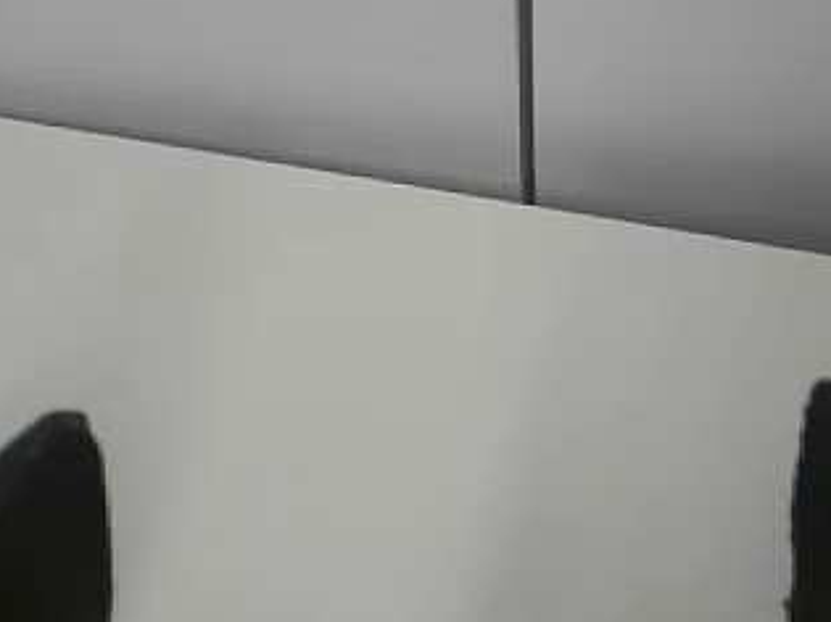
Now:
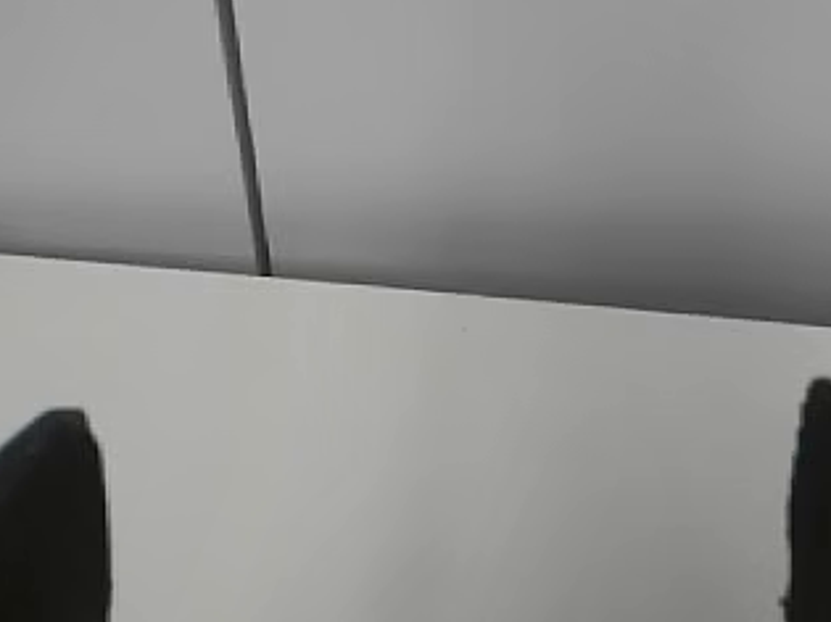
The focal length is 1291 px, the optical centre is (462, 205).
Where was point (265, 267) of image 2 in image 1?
[529, 194]
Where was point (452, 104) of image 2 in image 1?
[739, 45]
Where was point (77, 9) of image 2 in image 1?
out of view
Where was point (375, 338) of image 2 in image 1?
[641, 274]
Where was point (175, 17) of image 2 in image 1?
out of view
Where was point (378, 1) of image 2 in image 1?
out of view
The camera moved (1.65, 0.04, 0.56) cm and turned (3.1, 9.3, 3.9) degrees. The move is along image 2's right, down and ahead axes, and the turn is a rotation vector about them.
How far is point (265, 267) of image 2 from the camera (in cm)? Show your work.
Match in image 1: (529, 194)
Lens distortion: small
Without the rotation = (529, 194) rotated by (-3.1, -9.3, -3.9) degrees = (320, 267)
Disparity in x = 320 - 265 = 55 px
Pixels from centre = 320 - 462 = -142 px
Depth = (focal length * move right - pixels from centre * move ahead) / disparity = (1291 * 1.65 - (-142) * 0.56) / 55 = (2130.15 - (-79.52)) / 55 = 2209.67 / 55 = 40.2 cm
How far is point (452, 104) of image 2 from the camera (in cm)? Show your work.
Match in image 1: (739, 45)
Lens distortion: small
Without the rotation = (739, 45) rotated by (-3.1, -9.3, -3.9) degrees = (516, 107)
Disparity in x = 516 - 452 = 64 px
Pixels from centre = 516 - 462 = 54 px
Depth = (focal length * move right - pixels from centre * move ahead) / disparity = (1291 * 1.65 - 54 * 0.56) / 64 = (2130.15 - 30.24) / 64 = 2099.91 / 64 = 32.8 cm
